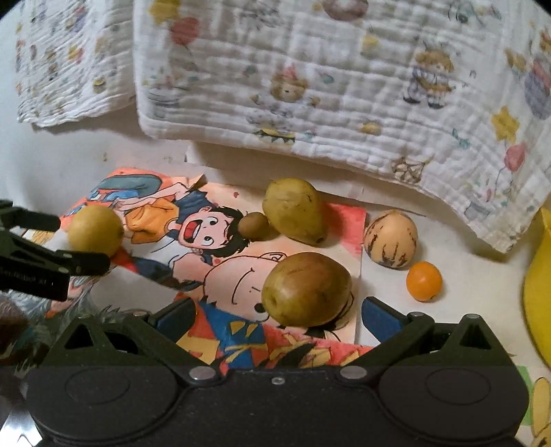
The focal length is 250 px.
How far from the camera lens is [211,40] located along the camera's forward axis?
0.161 m

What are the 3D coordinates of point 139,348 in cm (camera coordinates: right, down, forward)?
(-4.2, 3.4, 6.5)

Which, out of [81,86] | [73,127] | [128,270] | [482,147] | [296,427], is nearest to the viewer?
[296,427]

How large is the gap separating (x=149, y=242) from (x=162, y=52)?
0.597ft

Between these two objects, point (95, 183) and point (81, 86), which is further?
point (95, 183)

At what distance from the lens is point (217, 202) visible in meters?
0.293

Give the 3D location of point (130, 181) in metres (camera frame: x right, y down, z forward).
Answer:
(-0.206, -0.077, 0.311)

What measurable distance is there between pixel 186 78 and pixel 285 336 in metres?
0.217

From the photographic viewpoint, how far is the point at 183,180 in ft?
1.037

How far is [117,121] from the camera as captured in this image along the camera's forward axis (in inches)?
11.57

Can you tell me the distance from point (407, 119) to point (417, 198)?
8.7 cm

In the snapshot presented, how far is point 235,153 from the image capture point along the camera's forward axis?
0.259 m

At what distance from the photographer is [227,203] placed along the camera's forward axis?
292 mm

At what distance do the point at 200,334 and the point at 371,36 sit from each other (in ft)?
0.861

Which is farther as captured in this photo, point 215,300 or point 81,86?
point 81,86

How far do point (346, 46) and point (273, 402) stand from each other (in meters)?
0.225

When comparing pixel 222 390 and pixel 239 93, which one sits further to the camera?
pixel 239 93

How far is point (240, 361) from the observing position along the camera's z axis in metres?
0.156

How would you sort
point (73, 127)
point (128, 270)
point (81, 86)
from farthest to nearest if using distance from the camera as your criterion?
point (73, 127)
point (81, 86)
point (128, 270)

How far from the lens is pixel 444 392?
39 millimetres

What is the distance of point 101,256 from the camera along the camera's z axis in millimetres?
168

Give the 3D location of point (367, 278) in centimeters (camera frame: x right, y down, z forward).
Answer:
(8.0, 3.8, 22.2)
